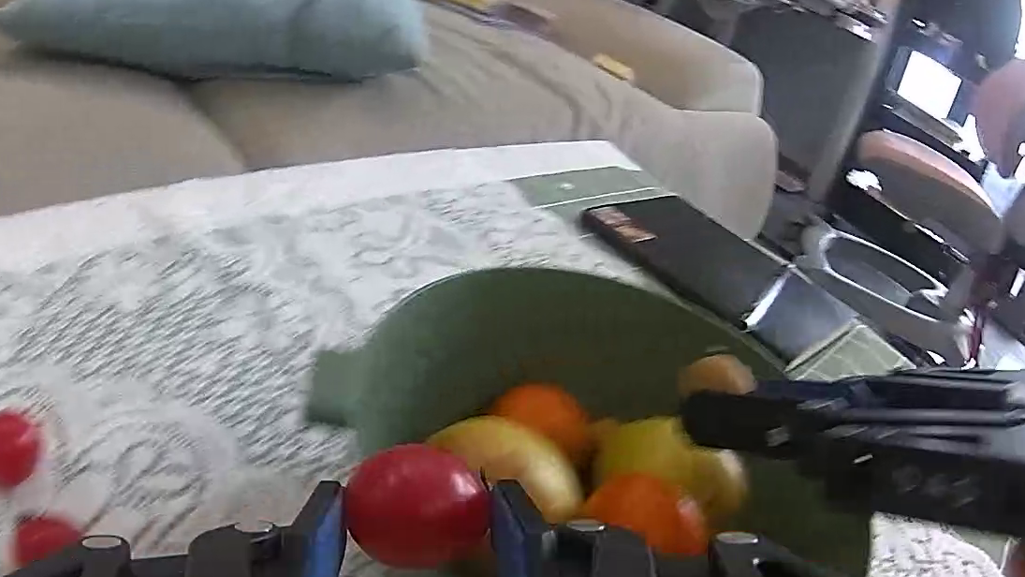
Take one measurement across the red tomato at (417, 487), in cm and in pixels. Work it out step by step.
True span ≈ 2.7 cm
Endpoints: (417, 444), (417, 569)
Span in the image = 569 - 444 = 125 px
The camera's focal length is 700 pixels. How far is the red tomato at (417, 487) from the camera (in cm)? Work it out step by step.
Distance = focal length * true span / span in the image = 700 * 2.7 / 125 = 15.1 cm
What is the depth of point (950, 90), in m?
1.612
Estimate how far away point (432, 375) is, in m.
0.276
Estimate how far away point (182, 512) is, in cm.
26.0
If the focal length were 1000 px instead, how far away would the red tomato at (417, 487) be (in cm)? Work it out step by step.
Distance = focal length * true span / span in the image = 1000 * 2.7 / 125 = 21.6 cm
